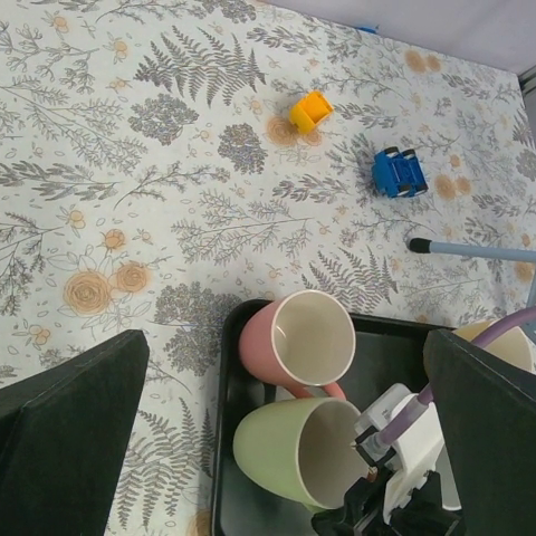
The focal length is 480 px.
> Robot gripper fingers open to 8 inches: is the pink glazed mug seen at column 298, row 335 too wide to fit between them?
no
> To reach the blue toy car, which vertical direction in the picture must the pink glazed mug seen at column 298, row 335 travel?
up
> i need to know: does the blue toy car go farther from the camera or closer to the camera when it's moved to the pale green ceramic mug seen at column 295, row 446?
closer
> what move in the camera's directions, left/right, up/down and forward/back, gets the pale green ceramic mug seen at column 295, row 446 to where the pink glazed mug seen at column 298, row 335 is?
right: 0.1 inches, then up: 2.5 inches, then forward: 4.8 inches
